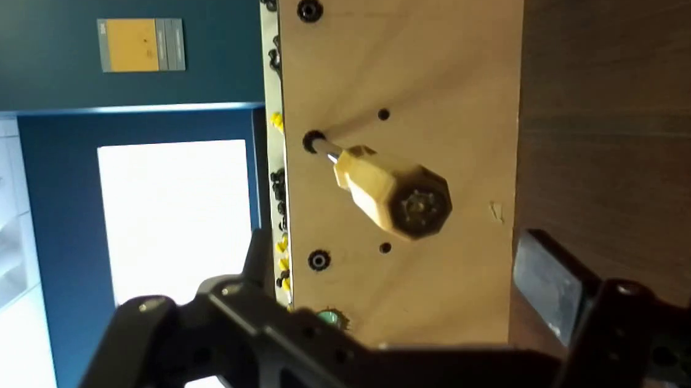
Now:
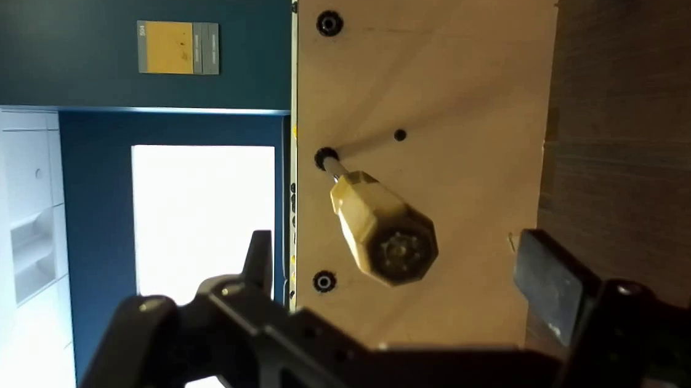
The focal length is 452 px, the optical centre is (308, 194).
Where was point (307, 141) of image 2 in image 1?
[294, 125]
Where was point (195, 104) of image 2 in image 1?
[163, 101]
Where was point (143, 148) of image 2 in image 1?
[110, 149]
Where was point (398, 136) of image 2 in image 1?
[382, 115]
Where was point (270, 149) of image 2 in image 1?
[241, 143]
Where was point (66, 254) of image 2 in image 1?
[36, 264]
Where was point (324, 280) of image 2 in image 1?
[319, 258]
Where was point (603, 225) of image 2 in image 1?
[569, 194]
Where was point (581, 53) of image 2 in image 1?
[539, 31]
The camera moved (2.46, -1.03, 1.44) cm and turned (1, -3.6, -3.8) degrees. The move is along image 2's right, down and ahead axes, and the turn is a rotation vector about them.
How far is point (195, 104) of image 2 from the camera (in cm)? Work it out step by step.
In image 1: (163, 101)
Lens distortion: small
Without the rotation = (163, 101) rotated by (-1, 3.6, 3.8) degrees = (200, 102)
Shift in x = 200 - 195 = 5 px, too small to triangulate
Depth ≈ 225.2 cm
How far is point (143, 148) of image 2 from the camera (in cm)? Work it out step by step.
In image 1: (110, 149)
Lens distortion: small
Without the rotation = (110, 149) rotated by (-1, 3.6, 3.8) degrees = (146, 146)
Shift in x = 146 - 143 = 3 px, too small to triangulate
Depth ≈ 411.5 cm
